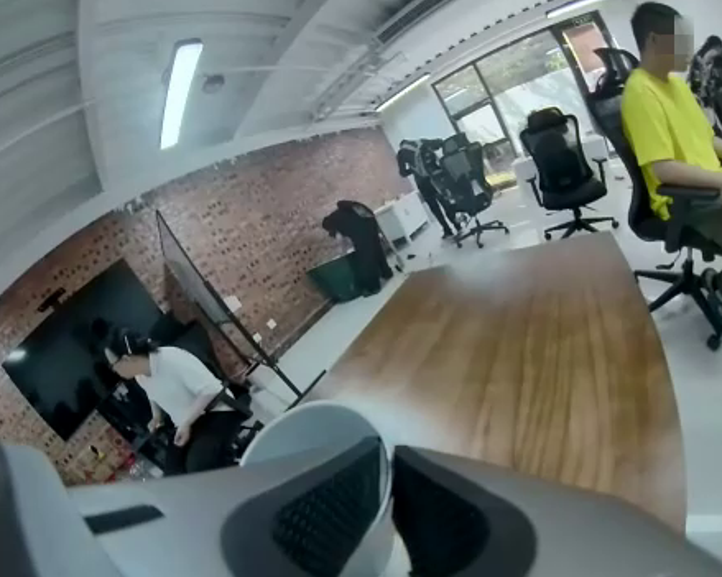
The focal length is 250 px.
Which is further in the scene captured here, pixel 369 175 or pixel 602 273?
pixel 369 175

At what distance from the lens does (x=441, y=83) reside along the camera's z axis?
4022 mm

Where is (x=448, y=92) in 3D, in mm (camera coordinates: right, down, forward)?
(1616, -3884, 4068)

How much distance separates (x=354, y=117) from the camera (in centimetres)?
449.7

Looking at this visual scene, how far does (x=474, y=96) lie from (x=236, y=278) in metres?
5.14

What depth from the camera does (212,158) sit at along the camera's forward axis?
278.3cm

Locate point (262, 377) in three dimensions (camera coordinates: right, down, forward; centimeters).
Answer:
(-109.6, 95.7, 255.0)

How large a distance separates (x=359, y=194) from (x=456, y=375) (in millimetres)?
4307

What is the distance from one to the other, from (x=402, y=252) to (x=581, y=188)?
2.83 meters

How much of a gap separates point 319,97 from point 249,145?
140.8cm

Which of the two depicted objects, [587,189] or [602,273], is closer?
[602,273]

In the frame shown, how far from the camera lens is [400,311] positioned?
0.64 metres

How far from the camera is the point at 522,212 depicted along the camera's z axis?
2849 millimetres

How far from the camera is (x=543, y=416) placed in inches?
8.50

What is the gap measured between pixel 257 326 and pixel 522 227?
10.788 feet

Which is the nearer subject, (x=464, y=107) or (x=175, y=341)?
(x=175, y=341)

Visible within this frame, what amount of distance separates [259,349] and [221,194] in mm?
2205

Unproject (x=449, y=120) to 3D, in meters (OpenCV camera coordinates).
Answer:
(1.702, -3.395, 4.332)

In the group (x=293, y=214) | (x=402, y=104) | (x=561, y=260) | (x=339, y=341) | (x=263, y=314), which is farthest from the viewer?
(x=402, y=104)

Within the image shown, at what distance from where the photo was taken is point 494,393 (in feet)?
0.93

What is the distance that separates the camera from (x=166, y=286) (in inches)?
90.53

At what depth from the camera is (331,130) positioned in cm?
410.6

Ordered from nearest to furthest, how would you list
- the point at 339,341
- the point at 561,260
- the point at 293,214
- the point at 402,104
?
the point at 561,260, the point at 339,341, the point at 293,214, the point at 402,104
